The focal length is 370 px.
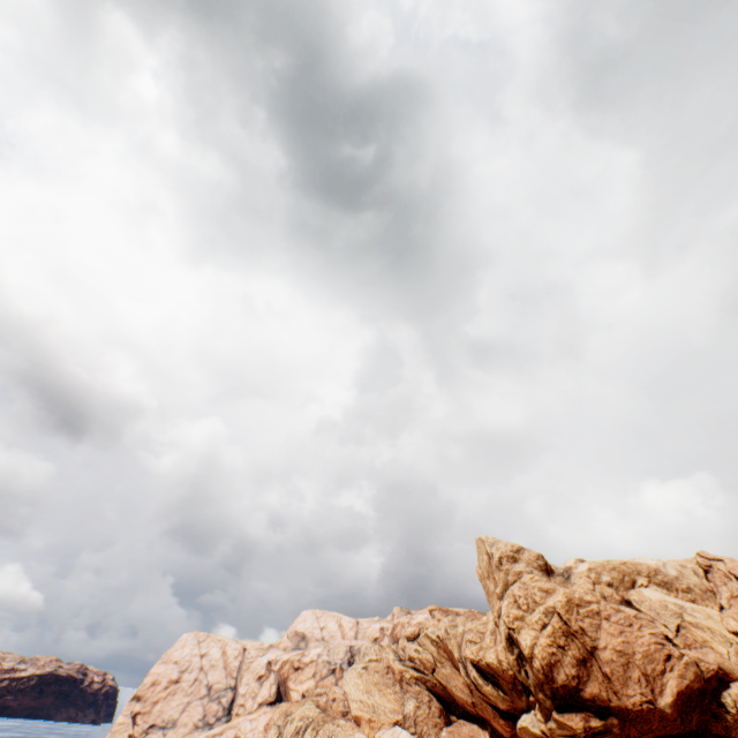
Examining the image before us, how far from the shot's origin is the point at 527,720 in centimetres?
6212

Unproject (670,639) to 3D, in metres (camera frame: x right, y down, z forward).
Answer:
(39.05, 35.01, 47.78)

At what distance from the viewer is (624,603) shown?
55188 mm

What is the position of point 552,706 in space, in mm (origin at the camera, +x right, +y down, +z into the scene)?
(24392, 44732, 48938)

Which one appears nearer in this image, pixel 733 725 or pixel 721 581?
pixel 733 725

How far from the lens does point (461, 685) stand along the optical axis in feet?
248

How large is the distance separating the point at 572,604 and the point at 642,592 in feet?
50.2

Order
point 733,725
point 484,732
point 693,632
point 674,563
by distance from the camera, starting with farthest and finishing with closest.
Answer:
point 484,732, point 674,563, point 693,632, point 733,725

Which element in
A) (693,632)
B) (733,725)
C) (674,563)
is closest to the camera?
(733,725)

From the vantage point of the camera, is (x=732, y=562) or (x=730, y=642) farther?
(x=732, y=562)

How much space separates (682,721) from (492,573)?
28.9m

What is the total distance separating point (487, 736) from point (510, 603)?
128 ft

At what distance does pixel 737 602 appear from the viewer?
2062 inches

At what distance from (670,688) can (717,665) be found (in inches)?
325

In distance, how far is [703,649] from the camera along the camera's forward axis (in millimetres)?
47781

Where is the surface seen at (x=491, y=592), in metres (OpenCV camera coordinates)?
(22.84, 41.50, 68.62)

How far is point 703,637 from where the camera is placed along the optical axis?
49.3m

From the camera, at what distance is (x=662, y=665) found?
145 feet

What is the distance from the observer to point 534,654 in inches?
1937

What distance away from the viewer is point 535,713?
2408 inches

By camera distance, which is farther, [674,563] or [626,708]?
[674,563]

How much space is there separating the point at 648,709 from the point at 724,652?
14.8 meters

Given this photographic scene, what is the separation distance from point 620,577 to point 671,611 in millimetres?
7912
